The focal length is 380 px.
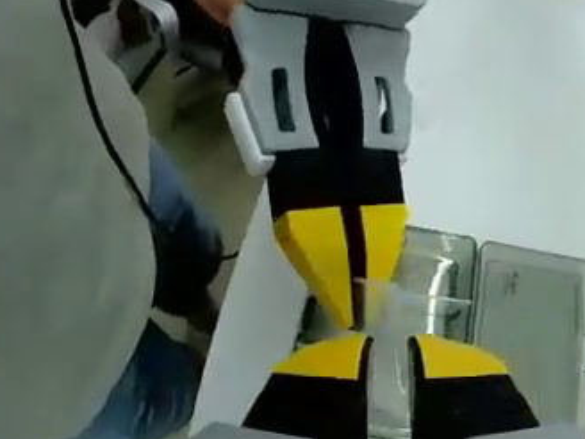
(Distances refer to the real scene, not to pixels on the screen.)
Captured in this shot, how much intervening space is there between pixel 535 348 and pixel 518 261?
0.077 meters

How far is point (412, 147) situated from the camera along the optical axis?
36.2 cm

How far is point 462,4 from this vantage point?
1.516 feet

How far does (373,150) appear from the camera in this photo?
14.3 cm

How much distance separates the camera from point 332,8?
0.433ft

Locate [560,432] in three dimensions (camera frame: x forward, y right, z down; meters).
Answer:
(0.050, 0.047, 0.044)

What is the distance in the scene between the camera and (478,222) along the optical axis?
315 millimetres

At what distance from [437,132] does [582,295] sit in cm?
22.1

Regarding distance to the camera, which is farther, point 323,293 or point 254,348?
point 254,348

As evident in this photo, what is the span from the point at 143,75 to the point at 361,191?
169.3 centimetres

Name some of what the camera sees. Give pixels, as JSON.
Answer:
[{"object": "clear dual guide fixture", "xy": [396, 313]}]

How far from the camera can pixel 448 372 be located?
0.273ft

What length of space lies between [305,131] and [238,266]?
221 mm

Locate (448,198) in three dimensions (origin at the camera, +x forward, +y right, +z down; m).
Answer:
(0.330, 0.145, -0.018)

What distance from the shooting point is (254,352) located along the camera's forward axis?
0.986 feet

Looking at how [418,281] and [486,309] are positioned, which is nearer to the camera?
[486,309]

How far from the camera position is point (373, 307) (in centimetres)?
13.4

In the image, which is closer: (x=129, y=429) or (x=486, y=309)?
(x=486, y=309)
